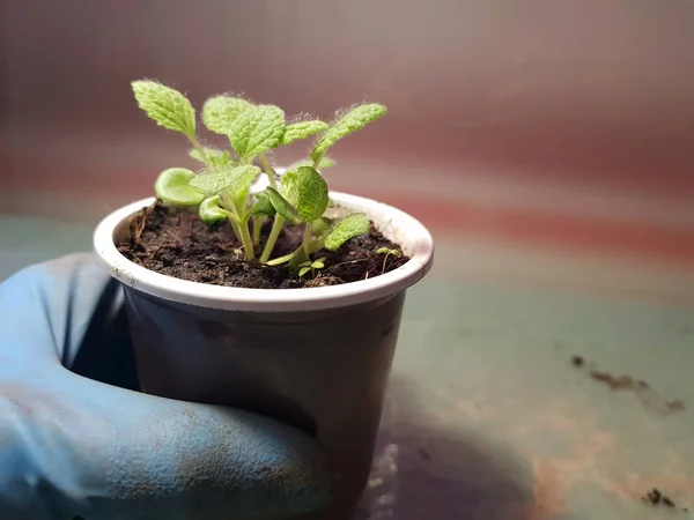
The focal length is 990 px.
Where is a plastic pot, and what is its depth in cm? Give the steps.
Pixel: (277, 341)
Edge pixels: (128, 311), (390, 364)
Size in pixels = sqrt((390 - 128)**2 + (364 - 311)**2) = 267 px
Physical size ~ 5.7 cm
Distance from the camera = focal length * physical size / size in pixels = 990 * 5.7 / 267 = 21.1 cm
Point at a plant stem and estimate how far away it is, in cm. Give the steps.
Pixel: (272, 237)
Edge pixels: (263, 262), (280, 215)
Size in pixels = sqrt((280 - 263)**2 + (262 - 215)**2) = 50 px
Physical size ~ 1.1 cm
Distance from the camera = focal length * physical size / size in pixels = 990 * 1.1 / 50 = 21.8 cm
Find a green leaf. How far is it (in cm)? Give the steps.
Pixel: (348, 126)
Edge pixels: (311, 151), (382, 105)
Size in pixels = sqrt((382 - 311)**2 + (151 - 105)**2) = 85 px
Physical size ~ 1.8 cm
Distance from the camera = focal length * physical size / size in pixels = 990 * 1.8 / 85 = 21.0 cm
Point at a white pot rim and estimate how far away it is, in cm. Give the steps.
Pixel: (277, 296)
Edge pixels: (110, 273), (432, 261)
Size in pixels = sqrt((432 - 110)**2 + (273 - 261)**2) = 322 px
Physical size ~ 6.6 cm
Distance from the camera = focal length * physical size / size in pixels = 990 * 6.6 / 322 = 20.3 cm
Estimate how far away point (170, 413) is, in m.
0.20
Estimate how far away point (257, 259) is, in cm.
22.6
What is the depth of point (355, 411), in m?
0.23
